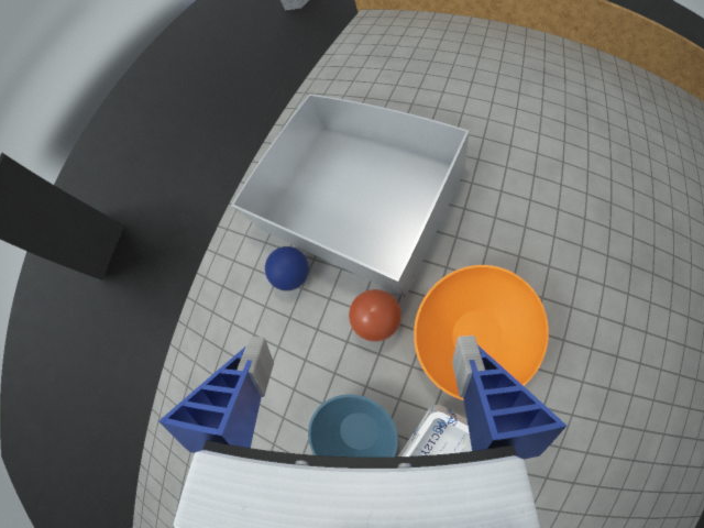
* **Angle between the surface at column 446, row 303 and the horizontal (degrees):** 42
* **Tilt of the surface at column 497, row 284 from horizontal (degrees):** 50
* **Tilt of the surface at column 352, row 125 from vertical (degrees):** 0
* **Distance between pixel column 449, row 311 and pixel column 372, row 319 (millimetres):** 106
